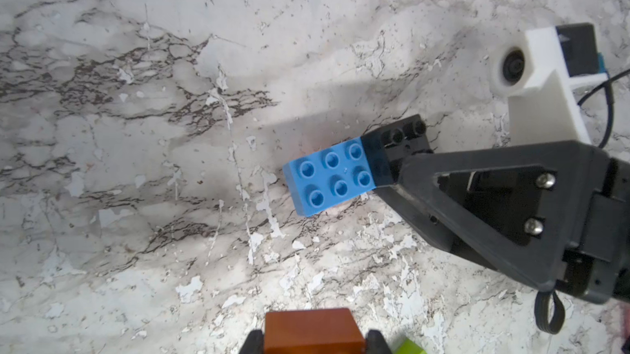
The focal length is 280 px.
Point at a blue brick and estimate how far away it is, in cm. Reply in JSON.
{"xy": [328, 177], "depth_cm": 16.7}
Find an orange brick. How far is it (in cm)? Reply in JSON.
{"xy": [315, 341], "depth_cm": 8.4}
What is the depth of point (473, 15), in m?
0.256
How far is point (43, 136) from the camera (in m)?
0.152
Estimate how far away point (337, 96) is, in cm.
20.9
